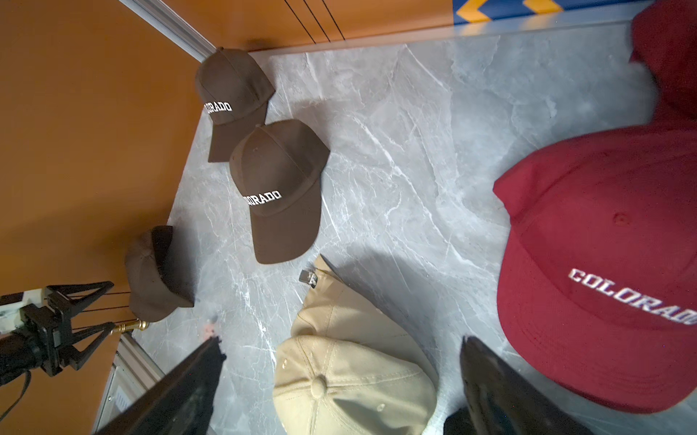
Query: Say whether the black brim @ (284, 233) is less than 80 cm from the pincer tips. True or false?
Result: true
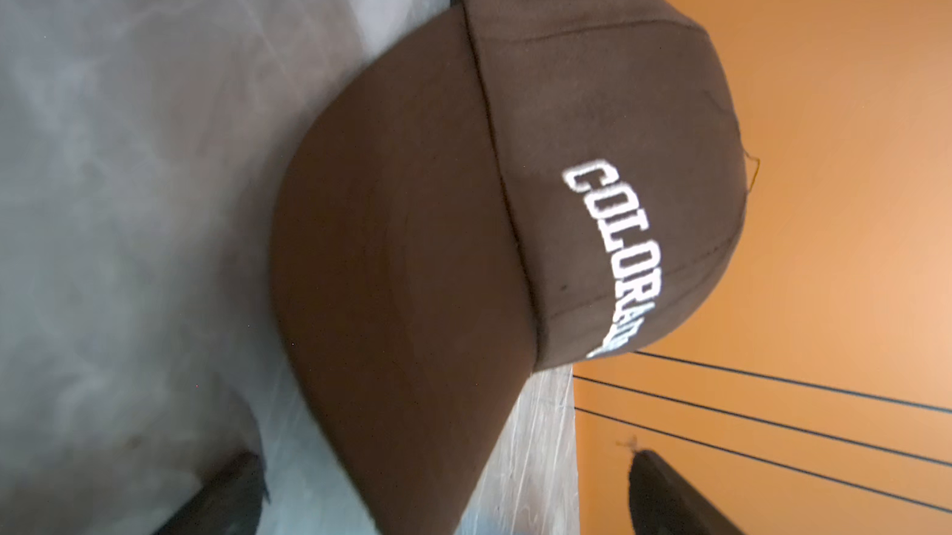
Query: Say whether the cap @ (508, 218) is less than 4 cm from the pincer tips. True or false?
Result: false
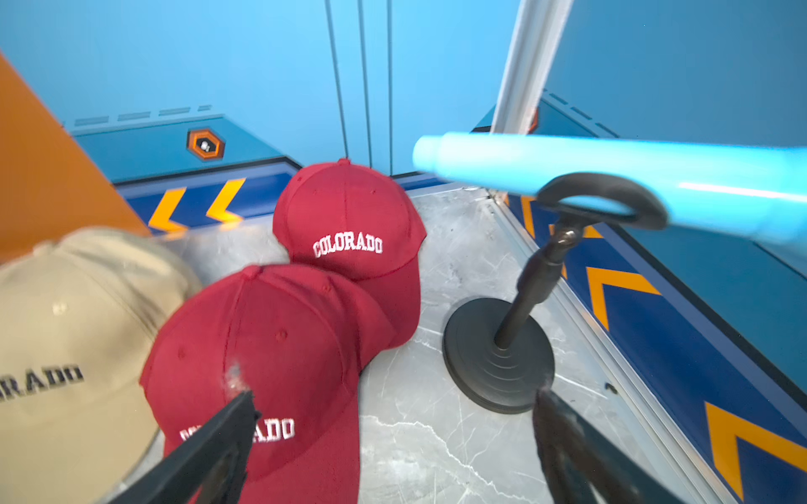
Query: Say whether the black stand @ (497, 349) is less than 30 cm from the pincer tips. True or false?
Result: true
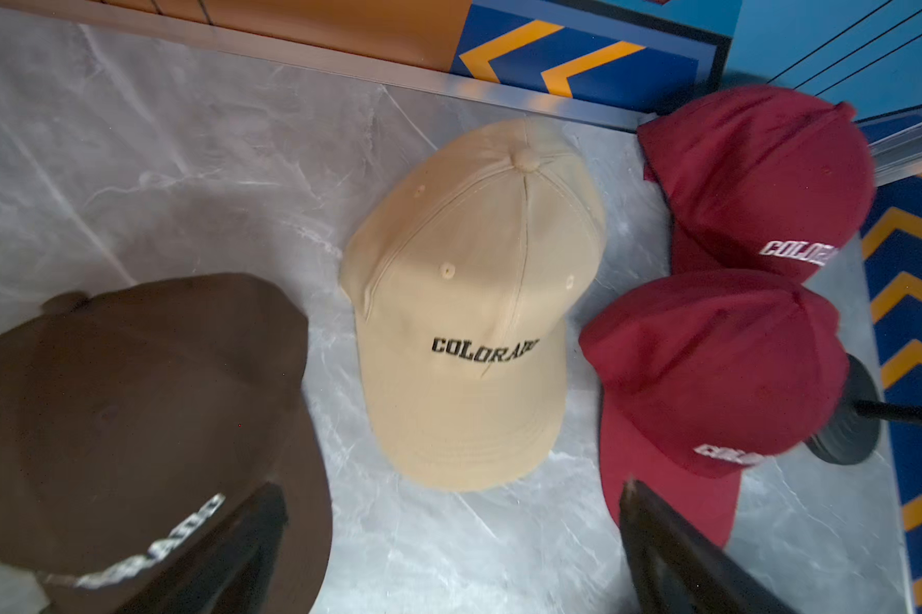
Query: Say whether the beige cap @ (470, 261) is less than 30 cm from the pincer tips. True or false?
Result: true
